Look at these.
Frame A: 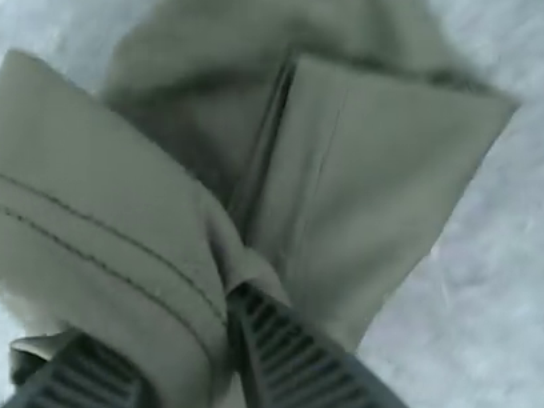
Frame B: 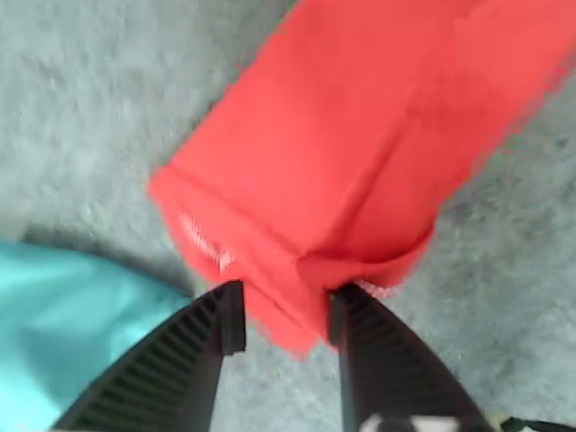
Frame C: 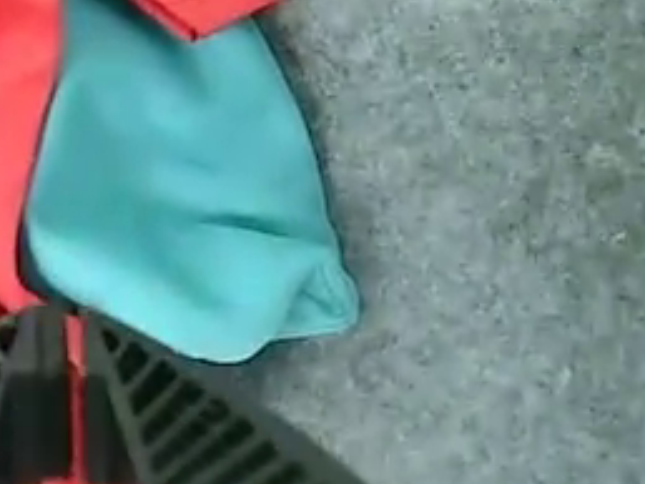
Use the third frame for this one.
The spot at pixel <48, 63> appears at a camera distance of 24.5 cm.
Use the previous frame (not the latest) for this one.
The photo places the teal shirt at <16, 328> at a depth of 21.5 cm.
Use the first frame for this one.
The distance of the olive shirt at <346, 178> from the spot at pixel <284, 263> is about 3.5 cm.
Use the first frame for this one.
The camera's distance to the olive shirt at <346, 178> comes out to 20.1 cm.
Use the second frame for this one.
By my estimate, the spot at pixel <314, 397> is 26.2 cm from the camera.
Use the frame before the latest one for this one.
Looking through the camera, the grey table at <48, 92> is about 23.3 cm away.
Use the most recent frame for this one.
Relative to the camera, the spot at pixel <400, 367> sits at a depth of 31.2 cm.
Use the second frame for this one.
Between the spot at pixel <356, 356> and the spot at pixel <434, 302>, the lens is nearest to the spot at pixel <356, 356>.
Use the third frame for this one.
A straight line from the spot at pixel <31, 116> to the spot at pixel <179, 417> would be 14.9 cm long.
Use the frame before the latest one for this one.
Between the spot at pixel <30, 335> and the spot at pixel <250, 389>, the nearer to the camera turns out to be the spot at pixel <30, 335>.
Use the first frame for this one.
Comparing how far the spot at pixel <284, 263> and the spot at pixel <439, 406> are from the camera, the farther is the spot at pixel <439, 406>.
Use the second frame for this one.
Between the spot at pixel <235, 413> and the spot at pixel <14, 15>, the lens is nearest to the spot at pixel <14, 15>.
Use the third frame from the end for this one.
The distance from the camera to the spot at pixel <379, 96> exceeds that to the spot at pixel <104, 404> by 10.5 cm.
